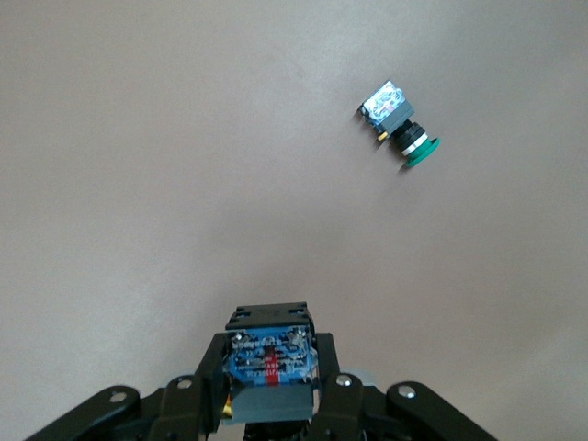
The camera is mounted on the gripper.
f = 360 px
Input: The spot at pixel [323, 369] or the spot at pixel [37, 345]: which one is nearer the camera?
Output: the spot at pixel [323, 369]
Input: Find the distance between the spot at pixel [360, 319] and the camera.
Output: 0.387 meters
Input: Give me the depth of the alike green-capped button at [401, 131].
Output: 0.334 meters
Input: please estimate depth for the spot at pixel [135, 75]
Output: 0.342 meters
